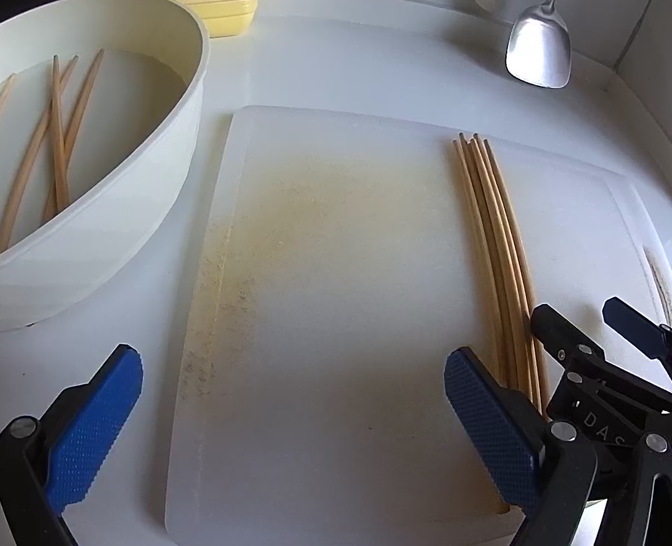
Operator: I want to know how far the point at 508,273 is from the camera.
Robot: around 20.5 centimeters
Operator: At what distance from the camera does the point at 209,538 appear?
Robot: around 13.0 centimeters
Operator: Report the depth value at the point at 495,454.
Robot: around 8.1 centimeters
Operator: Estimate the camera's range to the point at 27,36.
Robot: around 20.5 centimeters
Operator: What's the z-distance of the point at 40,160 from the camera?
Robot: around 18.5 centimeters
